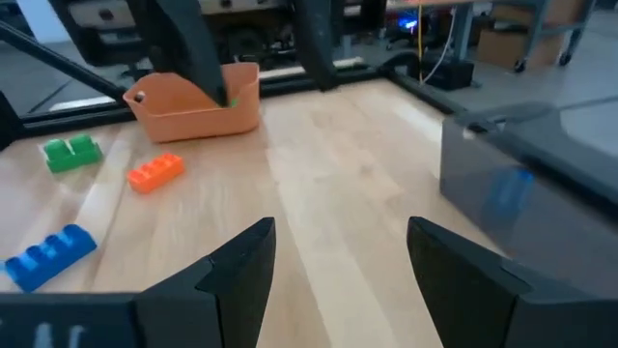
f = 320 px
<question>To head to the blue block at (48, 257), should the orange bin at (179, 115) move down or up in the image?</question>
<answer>down</answer>
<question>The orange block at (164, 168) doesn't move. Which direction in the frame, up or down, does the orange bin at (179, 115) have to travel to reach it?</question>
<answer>down</answer>
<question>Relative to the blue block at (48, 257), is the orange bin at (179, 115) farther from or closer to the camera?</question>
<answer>farther</answer>
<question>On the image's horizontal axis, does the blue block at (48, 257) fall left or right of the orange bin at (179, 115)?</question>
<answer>left</answer>
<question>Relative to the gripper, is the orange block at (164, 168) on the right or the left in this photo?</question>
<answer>left</answer>
